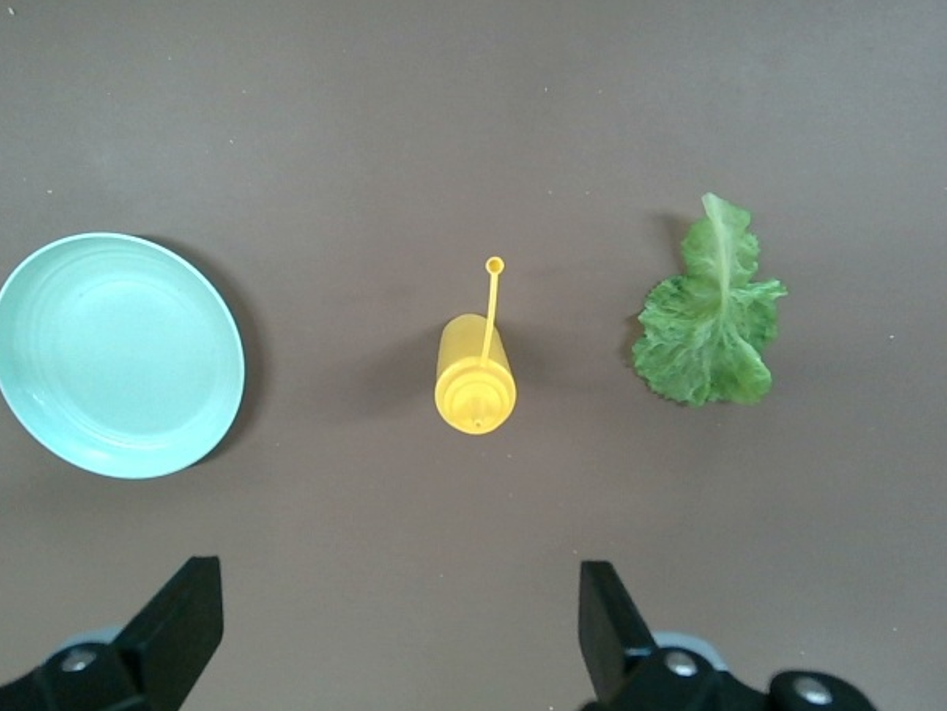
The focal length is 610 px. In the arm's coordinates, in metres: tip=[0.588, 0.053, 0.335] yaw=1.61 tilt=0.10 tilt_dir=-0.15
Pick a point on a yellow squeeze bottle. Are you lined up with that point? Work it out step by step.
Yellow squeeze bottle: pixel (476, 388)
Where the gripper would land: (434, 353)
Gap right in the picture ≈ 0.027 m
Gap up in the picture ≈ 0.000 m
Picture right, in the arm's axes = (cos(yaw), sin(yaw)) = (cos(1.61), sin(1.61)) = (-0.039, 0.999)
Picture up, in the arm's axes = (-sin(yaw), cos(yaw)) = (-0.999, -0.039)
Move = gap right × picture right + gap up × picture up = 0.027 × (-0.039, 0.999) + 0.000 × (-0.999, -0.039) = (-0.001, 0.027) m
Target = tip + move = (0.588, 0.053) + (-0.001, 0.027) = (0.587, 0.080) m
Length of the move = √((-0.001)² + 0.027²) = 0.027 m
Lined up (within 0.02 m)? 0.027 ≥ 0.02, so no
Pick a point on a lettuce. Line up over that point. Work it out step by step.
Lettuce: pixel (706, 319)
Where the gripper would land: (434, 353)
Gap right in the picture ≈ 0.209 m
Gap up in the picture ≈ 0.016 m
Picture right, in the arm's axes = (cos(yaw), sin(yaw)) = (cos(1.61), sin(1.61)) = (-0.039, 0.999)
Picture up, in the arm's axes = (-sin(yaw), cos(yaw)) = (-0.999, -0.039)
Move = gap right × picture right + gap up × picture up = 0.209 × (-0.039, 0.999) + 0.016 × (-0.999, -0.039) = (-0.024, 0.208) m
Target = tip + move = (0.588, 0.053) + (-0.024, 0.208) = (0.564, 0.261) m
Length of the move = √((-0.024)² + 0.208²) = 0.209 m
Lined up to begin with (within 0.02 m)? 0.209 ≥ 0.02, so no
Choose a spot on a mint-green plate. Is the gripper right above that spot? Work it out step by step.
Mint-green plate: pixel (118, 349)
Where the gripper would land: (434, 353)
Gap right in the picture ≈ -0.257 m
Gap up in the picture ≈ -0.005 m
Picture right, in the arm's axes = (cos(yaw), sin(yaw)) = (cos(1.61), sin(1.61)) = (-0.039, 0.999)
Picture up, in the arm's axes = (-sin(yaw), cos(yaw)) = (-0.999, -0.039)
Move = gap right × picture right + gap up × picture up = -0.257 × (-0.039, 0.999) + (-0.005) × (-0.999, -0.039) = (0.015, -0.257) m
Target = tip + move = (0.588, 0.053) + (0.015, -0.257) = (0.603, -0.204) m
Length of the move = √(0.015² + (-0.257)²) = 0.257 m
Lined up (within 0.02 m)? 0.257 ≥ 0.02, so no
